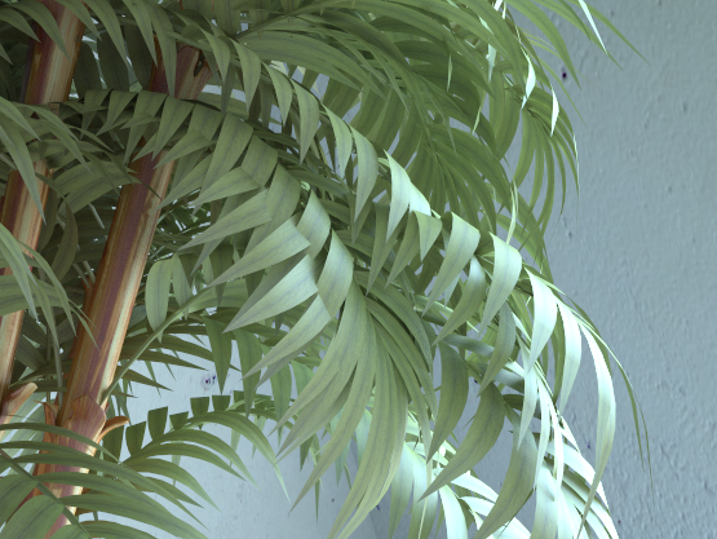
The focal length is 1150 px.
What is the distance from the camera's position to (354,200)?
59 cm

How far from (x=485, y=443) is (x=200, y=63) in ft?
1.10

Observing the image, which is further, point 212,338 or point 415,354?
point 212,338

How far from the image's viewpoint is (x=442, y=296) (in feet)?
6.71

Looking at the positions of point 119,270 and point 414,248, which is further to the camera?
point 119,270

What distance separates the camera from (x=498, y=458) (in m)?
2.13

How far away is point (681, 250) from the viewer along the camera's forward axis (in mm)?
1655

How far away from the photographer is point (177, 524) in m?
0.58

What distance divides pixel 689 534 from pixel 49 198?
58.2 inches

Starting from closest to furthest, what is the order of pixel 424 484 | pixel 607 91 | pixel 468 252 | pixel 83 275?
1. pixel 468 252
2. pixel 424 484
3. pixel 83 275
4. pixel 607 91

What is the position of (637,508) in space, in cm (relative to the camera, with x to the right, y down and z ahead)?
(47, 40, 193)

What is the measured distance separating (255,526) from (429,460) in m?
1.80

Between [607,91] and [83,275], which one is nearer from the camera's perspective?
[83,275]

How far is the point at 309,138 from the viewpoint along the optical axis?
576mm

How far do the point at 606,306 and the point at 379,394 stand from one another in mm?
1328

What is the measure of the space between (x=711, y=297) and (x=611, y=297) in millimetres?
170

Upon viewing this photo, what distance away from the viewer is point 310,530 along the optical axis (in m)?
2.38

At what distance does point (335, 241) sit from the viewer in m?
0.54

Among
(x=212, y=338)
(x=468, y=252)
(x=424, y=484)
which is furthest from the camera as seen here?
(x=212, y=338)

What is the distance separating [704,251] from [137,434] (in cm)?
105

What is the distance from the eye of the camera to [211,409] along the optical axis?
85.5 inches

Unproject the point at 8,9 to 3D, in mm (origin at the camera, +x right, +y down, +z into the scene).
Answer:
(-198, -147, 649)

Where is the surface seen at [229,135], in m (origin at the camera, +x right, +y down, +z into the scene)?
(-0.07, -0.07, 0.58)
